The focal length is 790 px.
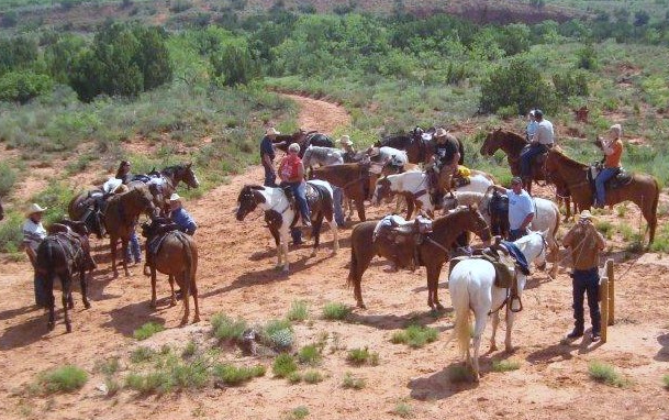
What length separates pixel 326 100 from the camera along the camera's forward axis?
3653 cm

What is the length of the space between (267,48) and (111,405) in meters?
43.5

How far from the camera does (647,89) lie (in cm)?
3619

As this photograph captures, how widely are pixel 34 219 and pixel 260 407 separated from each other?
19.9ft

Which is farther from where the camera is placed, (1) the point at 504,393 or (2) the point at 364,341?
(2) the point at 364,341

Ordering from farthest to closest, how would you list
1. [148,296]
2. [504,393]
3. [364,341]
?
[148,296] → [364,341] → [504,393]

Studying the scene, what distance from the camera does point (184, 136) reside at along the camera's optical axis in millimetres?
26020

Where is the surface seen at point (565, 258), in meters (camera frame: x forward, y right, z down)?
(11.30, 3.27, 0.69)

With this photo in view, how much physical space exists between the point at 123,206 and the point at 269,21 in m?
59.4

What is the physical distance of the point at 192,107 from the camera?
2964cm

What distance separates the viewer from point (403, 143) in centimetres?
1910

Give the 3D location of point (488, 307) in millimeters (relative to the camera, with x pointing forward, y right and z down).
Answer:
(9608, 1855, 1172)

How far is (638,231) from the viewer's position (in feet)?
51.0

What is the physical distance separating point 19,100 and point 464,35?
30.9 metres

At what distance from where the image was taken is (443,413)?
29.9ft

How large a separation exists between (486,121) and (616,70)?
17998mm

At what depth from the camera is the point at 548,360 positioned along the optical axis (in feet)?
34.2

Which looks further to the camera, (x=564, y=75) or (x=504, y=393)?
(x=564, y=75)

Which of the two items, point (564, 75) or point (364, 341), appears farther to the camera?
point (564, 75)

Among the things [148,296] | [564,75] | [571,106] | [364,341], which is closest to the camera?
[364,341]

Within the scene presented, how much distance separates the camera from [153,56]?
1463 inches

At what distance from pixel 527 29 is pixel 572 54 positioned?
58.6 ft

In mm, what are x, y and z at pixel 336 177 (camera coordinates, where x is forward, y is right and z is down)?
(17028, 46, -698)
